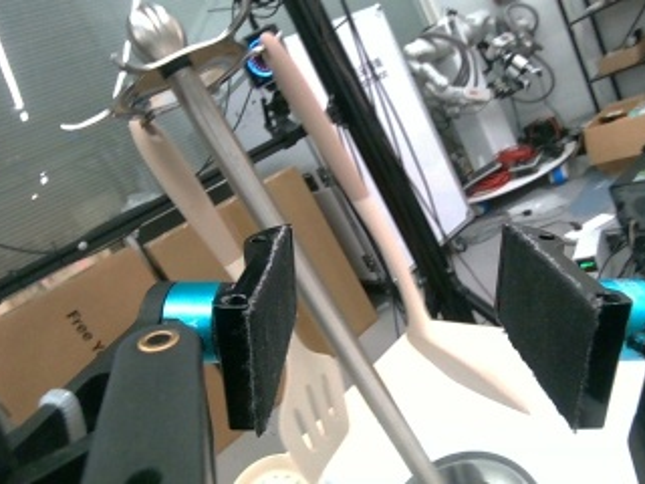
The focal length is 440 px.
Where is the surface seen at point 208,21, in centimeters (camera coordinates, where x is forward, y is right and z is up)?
(269.6, -68.6, 134.1)

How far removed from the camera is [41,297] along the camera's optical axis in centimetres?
161.4

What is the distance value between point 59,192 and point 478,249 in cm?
227.3

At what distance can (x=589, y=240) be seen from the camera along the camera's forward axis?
160.4 cm

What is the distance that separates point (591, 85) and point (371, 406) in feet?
10.633

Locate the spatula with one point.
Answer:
(460, 364)

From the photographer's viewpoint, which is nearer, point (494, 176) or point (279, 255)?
point (279, 255)

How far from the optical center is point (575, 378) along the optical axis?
0.071 m

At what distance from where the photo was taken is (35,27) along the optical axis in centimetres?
235.0

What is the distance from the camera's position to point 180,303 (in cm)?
8.0

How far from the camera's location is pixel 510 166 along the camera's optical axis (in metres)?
2.739

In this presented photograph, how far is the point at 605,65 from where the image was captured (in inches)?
104.85

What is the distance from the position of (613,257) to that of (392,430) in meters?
1.652

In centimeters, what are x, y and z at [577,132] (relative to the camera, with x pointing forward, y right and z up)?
(282.7, 172.3, 74.4)

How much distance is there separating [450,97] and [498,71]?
0.467m

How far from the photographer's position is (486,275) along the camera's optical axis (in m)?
2.088

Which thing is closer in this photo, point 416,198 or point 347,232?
point 416,198

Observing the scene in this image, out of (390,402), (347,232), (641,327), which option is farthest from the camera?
(347,232)
